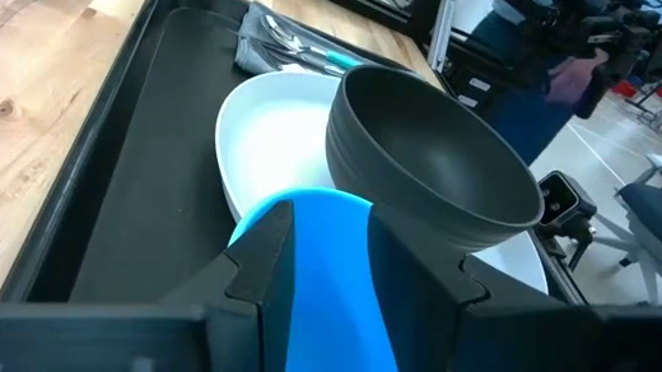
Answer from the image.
How far are the fingers' ends from the black bowl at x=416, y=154? Use inches. Answer: 8.9
The plate at x=275, y=108: left or right of the hand? Answer: left
